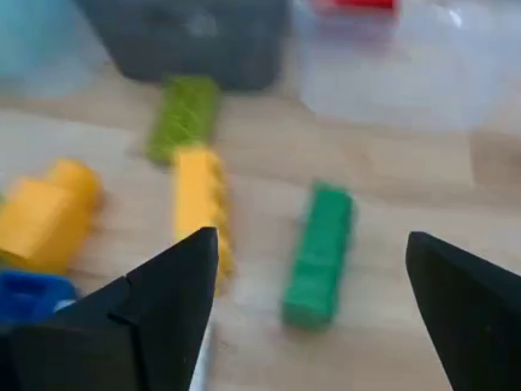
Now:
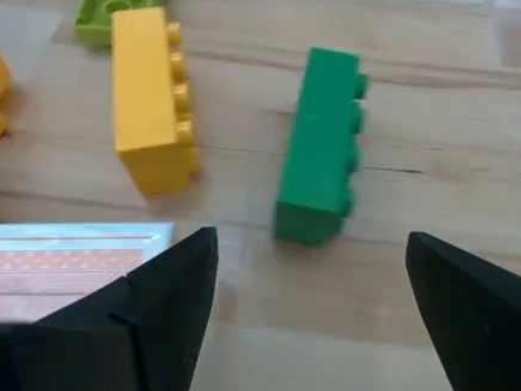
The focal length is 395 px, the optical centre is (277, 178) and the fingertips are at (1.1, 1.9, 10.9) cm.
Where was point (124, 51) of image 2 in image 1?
[183, 180]
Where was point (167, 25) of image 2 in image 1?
[211, 161]
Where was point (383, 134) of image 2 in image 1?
[372, 240]
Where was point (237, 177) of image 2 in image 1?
[260, 273]
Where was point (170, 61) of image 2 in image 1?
[213, 187]
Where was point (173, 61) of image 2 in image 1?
[215, 187]
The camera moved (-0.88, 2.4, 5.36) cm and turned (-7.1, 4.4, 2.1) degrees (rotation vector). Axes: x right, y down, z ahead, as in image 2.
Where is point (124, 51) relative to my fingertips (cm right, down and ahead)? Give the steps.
Same point in image 1: (183, 180)
Lens distortion: small
Without the rotation = (183, 180) rotated by (7.1, -4.4, -2.1) degrees = (149, 134)
Shift in y = 134 - 51 = 83 px
Pixels from centre = 134 - 178 = -44 px
Depth = (focal length * move down - pixels from centre * move ahead) / shift = (395 * 2.4 - (-44) * 5.36) / 83 = (948 - (-235.84)) / 83 = 1183.84 / 83 = 14.3 cm
Right of the camera = (x - centre x) * depth / focal length = (124 - 277) * 14.3 / 395 = -5.5 cm
Down from the camera = (y - centre y) * depth / focal length = (51 - 178) * 14.3 / 395 = -4.6 cm
From the fingertips = (right, down, depth) - fingertips = (-5.5, -4.6, 14.3) - (1.1, 1.9, 10.9) = (-6.6, -6.5, 3.4) cm
If I closed now, would that point be between the fingertips? no
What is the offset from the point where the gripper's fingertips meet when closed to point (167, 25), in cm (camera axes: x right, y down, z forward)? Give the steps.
Same point in image 1: (211, 161)
Lens distortion: small
Without the rotation = (211, 161) rotated by (7.1, -4.4, -2.1) degrees = (177, 114)
Shift in y = 114 - 25 = 89 px
Pixels from centre = 114 - 178 = -64 px
Depth = (focal length * move down - pixels from centre * move ahead) / shift = (395 * 2.4 - (-64) * 5.36) / 89 = (948 - (-343.04)) / 89 = 1291.04 / 89 = 14.5 cm
Right of the camera = (x - centre x) * depth / focal length = (167 - 277) * 14.5 / 395 = -4.0 cm
Down from the camera = (y - centre y) * depth / focal length = (25 - 178) * 14.5 / 395 = -5.6 cm
From the fingertips = (right, down, depth) - fingertips = (-4.0, -5.6, 14.5) - (1.1, 1.9, 10.9) = (-5.1, -7.5, 3.6) cm
If I closed now, would that point be between the fingertips? no
